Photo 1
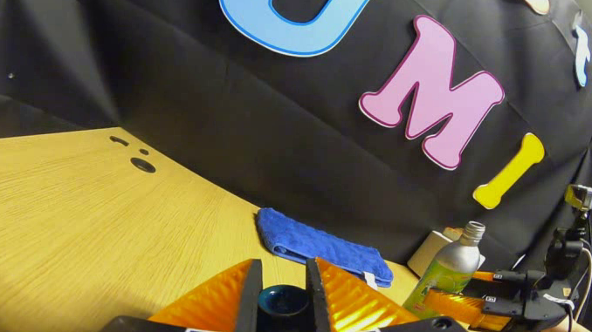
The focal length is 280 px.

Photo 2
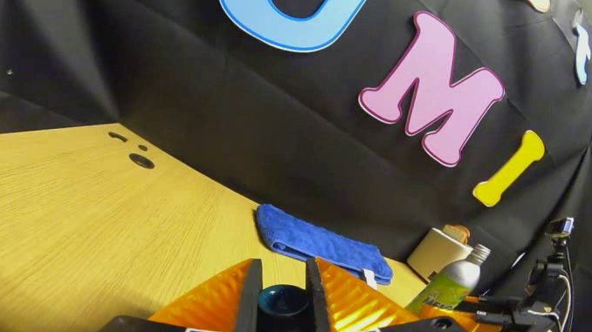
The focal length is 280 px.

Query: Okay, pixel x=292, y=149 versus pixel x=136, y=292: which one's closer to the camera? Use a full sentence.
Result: In this photo, of pixel x=292, y=149 and pixel x=136, y=292, the one closer to the camera is pixel x=136, y=292.
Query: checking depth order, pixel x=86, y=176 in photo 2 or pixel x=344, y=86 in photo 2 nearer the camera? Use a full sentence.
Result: Depth-wise, of pixel x=86, y=176 in photo 2 and pixel x=344, y=86 in photo 2, the nearer is pixel x=86, y=176 in photo 2.
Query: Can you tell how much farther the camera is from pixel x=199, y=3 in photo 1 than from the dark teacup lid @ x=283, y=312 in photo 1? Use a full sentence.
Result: From the viewpoint, pixel x=199, y=3 in photo 1 is farther than the dark teacup lid @ x=283, y=312 in photo 1 by approximately 36.8 cm.
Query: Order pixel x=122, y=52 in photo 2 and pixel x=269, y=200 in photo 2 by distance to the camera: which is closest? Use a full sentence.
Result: Depth-wise, of pixel x=122, y=52 in photo 2 and pixel x=269, y=200 in photo 2, the nearer is pixel x=122, y=52 in photo 2.
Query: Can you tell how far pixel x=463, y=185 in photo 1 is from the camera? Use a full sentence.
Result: In camera coordinates, pixel x=463, y=185 in photo 1 has a depth of 71.1 cm.
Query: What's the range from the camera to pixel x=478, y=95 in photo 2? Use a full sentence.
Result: Measured from the camera, pixel x=478, y=95 in photo 2 is 63.2 cm away.
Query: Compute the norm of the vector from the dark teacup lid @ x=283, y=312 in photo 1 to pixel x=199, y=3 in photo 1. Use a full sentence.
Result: In the real scene, the dark teacup lid @ x=283, y=312 in photo 1 and pixel x=199, y=3 in photo 1 are separated by 62.2 cm, point to point.
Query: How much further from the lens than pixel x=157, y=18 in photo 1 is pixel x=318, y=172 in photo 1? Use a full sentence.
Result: Depth-wise, pixel x=318, y=172 in photo 1 exceeds pixel x=157, y=18 in photo 1 by 19.1 cm.
